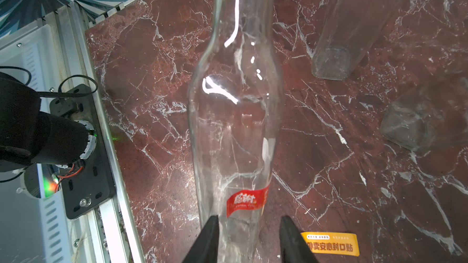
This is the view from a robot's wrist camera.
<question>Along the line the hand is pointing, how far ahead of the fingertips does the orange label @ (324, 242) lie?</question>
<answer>69 mm</answer>
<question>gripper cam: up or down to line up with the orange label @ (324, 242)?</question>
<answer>Down</answer>
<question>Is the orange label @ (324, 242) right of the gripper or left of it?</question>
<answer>Right</answer>
